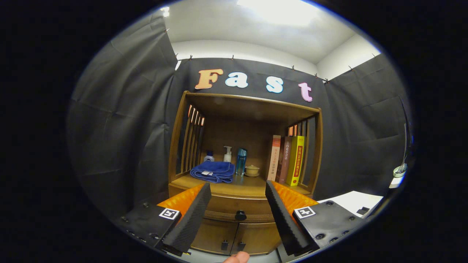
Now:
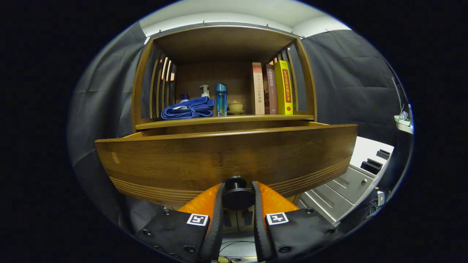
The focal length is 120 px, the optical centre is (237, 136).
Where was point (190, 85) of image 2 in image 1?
[215, 140]
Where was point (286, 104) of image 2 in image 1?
[294, 178]
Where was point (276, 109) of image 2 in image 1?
[285, 179]
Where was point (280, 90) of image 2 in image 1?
[292, 165]
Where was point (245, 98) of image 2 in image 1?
[261, 162]
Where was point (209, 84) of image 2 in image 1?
[232, 146]
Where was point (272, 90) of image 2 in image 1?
[285, 163]
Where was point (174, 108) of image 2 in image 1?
[203, 173]
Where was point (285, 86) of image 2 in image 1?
[297, 162]
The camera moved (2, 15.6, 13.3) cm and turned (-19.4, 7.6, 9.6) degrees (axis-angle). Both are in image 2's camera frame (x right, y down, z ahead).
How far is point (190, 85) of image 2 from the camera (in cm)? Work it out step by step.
In image 1: (215, 140)
Lens distortion: too large to triangulate
Estimated depth ≈ 59.2 cm
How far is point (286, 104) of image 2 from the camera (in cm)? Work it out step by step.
In image 1: (294, 178)
Lens distortion: too large to triangulate
Estimated depth ≈ 44.4 cm
